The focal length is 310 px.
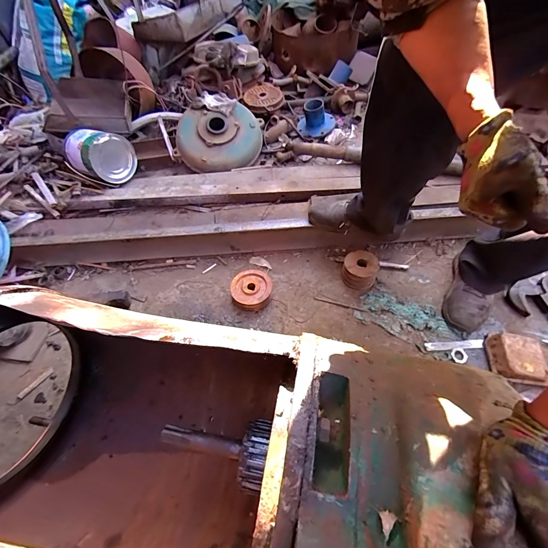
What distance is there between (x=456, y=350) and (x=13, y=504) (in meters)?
0.95

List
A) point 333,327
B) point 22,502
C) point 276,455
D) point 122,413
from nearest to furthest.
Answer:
point 276,455 → point 22,502 → point 122,413 → point 333,327

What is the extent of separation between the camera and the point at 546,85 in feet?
3.50

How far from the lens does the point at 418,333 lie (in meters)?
0.79

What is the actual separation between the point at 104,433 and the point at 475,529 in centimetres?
67.1

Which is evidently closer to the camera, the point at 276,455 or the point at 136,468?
the point at 276,455

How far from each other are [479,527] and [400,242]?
0.80 m

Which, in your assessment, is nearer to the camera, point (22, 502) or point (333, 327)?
point (22, 502)

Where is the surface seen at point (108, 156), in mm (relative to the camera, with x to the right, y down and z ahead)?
(-553, -392, 1032)

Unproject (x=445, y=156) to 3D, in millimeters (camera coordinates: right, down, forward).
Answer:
(321, -219, 578)

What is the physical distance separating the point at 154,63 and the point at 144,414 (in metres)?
1.43

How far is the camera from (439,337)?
77.9 centimetres

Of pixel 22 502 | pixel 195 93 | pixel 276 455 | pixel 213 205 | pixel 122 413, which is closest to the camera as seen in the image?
pixel 276 455

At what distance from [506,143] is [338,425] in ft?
1.20

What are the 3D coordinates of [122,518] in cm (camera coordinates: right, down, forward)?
(-26.2, 42.1, 53.1)

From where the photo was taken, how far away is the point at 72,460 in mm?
613

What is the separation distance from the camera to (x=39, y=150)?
44.34 inches

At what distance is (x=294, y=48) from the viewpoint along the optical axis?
1438 mm

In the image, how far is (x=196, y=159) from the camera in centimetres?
112.0

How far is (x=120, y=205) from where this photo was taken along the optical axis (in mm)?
1075

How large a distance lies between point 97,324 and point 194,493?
36.4 centimetres

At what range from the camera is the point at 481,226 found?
3.081 ft
